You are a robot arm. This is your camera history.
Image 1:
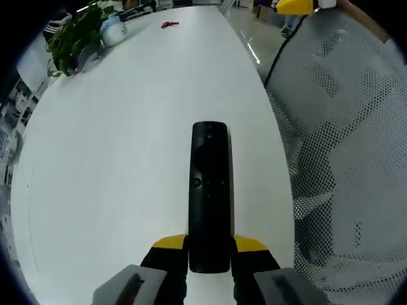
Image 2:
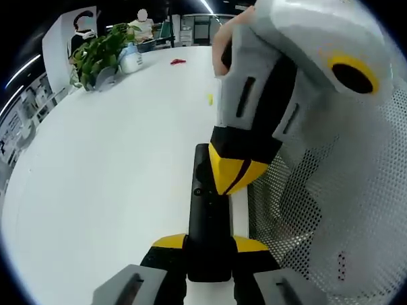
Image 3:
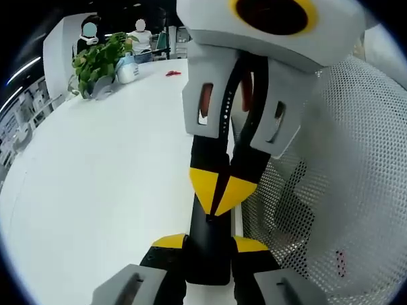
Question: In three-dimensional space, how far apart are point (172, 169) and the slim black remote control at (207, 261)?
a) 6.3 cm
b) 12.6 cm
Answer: b) 12.6 cm

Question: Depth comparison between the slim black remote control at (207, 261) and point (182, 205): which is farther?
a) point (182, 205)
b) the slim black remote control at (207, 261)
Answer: a) point (182, 205)

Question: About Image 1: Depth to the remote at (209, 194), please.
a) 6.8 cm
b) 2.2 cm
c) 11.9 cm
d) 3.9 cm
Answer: c) 11.9 cm

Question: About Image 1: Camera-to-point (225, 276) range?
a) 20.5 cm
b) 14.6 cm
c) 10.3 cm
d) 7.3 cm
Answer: c) 10.3 cm

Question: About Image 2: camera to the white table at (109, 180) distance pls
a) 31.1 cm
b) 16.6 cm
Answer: b) 16.6 cm

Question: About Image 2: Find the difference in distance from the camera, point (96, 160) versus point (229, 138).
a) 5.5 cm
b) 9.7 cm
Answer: b) 9.7 cm

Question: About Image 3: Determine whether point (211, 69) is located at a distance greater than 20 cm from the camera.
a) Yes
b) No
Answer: b) No

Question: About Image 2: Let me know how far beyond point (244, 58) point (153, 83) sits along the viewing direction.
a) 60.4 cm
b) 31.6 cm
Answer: b) 31.6 cm

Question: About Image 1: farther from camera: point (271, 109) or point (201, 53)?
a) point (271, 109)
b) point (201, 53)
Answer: b) point (201, 53)

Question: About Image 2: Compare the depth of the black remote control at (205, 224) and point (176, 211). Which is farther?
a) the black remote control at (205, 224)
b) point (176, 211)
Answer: b) point (176, 211)

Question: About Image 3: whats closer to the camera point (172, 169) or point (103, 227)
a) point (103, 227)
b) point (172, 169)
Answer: a) point (103, 227)

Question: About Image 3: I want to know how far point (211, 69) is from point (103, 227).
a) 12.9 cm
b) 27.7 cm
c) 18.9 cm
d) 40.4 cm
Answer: c) 18.9 cm

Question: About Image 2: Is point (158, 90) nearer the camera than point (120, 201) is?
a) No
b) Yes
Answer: a) No

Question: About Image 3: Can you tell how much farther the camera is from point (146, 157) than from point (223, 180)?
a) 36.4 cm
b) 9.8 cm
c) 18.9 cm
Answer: b) 9.8 cm

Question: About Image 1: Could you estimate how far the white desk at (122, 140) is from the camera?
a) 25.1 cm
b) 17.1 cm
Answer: b) 17.1 cm

